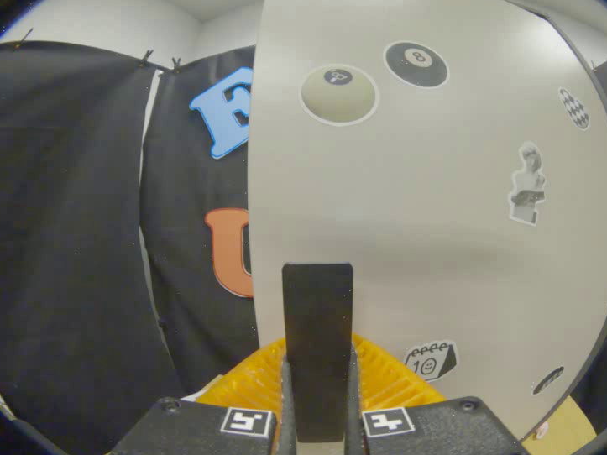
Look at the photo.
true distance pixel (471, 368) to pixel (193, 290) ... 1045 mm
pixel (150, 95) vs pixel (499, 163) farther ... Pixel (150, 95)
camera range to pixel (149, 305) ... 964 mm
